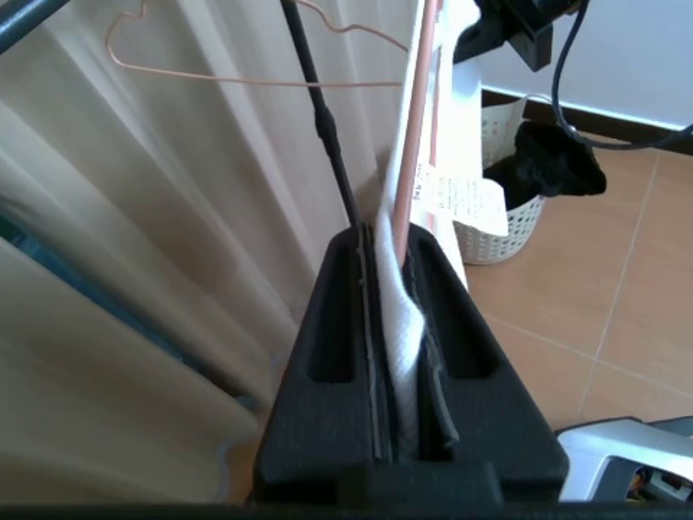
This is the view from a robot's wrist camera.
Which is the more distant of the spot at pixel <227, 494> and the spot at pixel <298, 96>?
spot at pixel <227, 494>

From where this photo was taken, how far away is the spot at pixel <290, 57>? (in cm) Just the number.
99

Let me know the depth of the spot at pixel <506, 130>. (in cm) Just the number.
147

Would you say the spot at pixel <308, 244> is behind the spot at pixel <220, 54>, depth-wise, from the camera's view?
yes

